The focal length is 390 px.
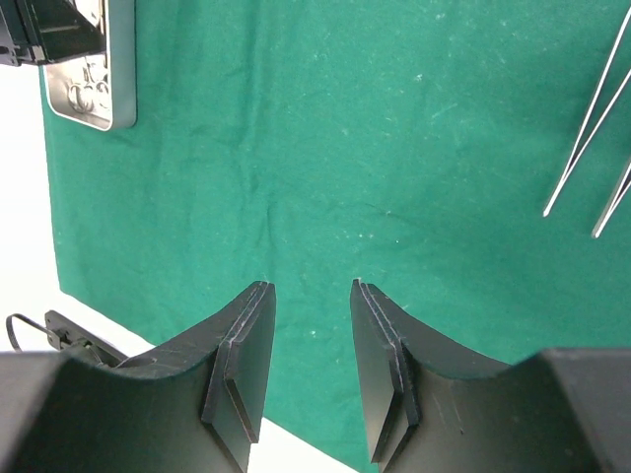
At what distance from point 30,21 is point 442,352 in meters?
0.350

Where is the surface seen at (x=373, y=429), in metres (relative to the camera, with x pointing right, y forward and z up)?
(0.016, 0.101, -0.051)

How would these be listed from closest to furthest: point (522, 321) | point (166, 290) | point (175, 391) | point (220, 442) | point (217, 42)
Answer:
point (175, 391), point (220, 442), point (522, 321), point (217, 42), point (166, 290)

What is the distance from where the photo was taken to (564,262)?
262 mm

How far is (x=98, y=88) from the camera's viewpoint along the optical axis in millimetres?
381

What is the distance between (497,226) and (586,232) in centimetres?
5.3

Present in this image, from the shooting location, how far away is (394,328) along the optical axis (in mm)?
92

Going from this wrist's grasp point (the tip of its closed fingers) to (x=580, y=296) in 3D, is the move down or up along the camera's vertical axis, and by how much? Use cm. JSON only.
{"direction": "down", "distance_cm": 2.3}

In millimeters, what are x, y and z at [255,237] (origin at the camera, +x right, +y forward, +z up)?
(-54, 366, -3)

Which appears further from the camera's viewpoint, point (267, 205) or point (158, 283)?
point (158, 283)

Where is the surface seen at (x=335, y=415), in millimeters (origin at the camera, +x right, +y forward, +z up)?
(23, 403, -188)

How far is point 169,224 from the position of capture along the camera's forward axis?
1.334 feet

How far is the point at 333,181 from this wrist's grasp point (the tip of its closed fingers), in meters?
0.177

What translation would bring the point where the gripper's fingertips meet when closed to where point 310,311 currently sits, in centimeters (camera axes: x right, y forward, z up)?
(0.0, 21.9, -5.4)

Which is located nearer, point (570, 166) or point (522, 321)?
point (570, 166)

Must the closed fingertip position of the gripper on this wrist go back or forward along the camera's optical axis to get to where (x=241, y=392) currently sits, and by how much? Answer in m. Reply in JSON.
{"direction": "back", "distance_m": 0.065}

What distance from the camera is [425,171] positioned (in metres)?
0.281

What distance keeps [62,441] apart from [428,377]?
0.138ft

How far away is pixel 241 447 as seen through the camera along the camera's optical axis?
8.7 cm

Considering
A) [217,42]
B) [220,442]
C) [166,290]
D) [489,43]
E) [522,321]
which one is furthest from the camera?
[166,290]

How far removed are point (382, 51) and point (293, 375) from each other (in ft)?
1.041

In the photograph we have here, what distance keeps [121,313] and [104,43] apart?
0.321m

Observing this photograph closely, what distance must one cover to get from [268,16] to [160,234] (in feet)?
0.806

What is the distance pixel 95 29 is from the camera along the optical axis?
1.069 feet

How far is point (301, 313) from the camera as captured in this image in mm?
374

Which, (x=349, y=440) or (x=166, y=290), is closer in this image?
(x=349, y=440)

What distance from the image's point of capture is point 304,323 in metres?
0.377
